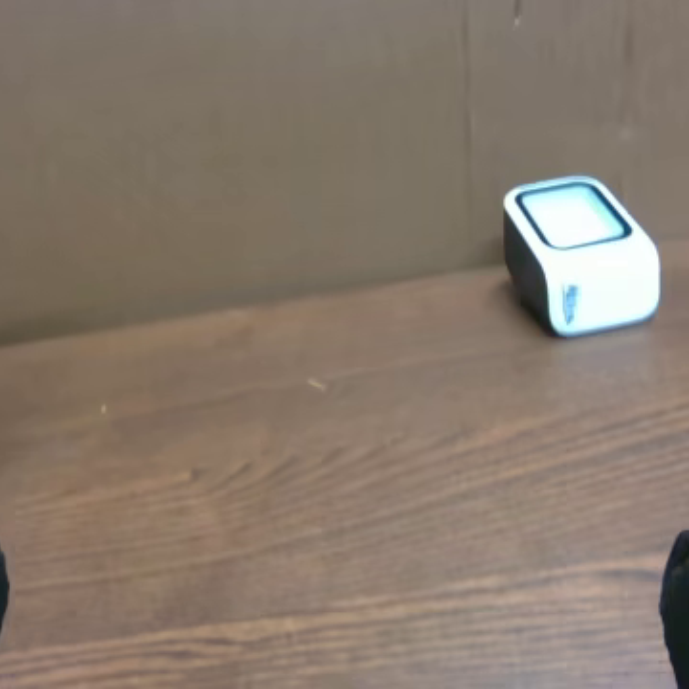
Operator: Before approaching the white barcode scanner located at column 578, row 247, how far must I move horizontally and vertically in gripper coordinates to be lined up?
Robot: 19.4 cm right / 6.8 cm down
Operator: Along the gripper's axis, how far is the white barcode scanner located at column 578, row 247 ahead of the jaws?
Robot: 38.6 cm
